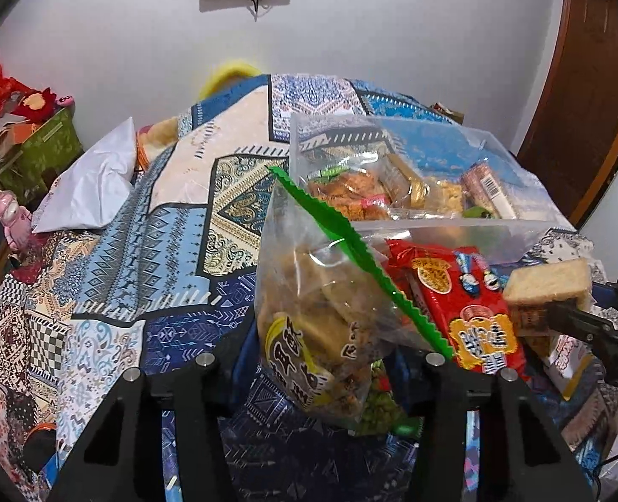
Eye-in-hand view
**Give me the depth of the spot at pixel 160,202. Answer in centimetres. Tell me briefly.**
Roughly 28.2 cm from the viewpoint.

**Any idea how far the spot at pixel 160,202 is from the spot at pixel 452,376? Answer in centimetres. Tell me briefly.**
Around 33.0 cm.

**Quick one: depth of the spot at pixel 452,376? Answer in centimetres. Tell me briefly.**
Its depth is about 6.5 cm.

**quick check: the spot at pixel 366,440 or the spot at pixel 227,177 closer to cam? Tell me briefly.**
The spot at pixel 366,440 is nearer the lens.

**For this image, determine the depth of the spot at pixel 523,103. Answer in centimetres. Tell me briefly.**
I'd say 125.3 cm.

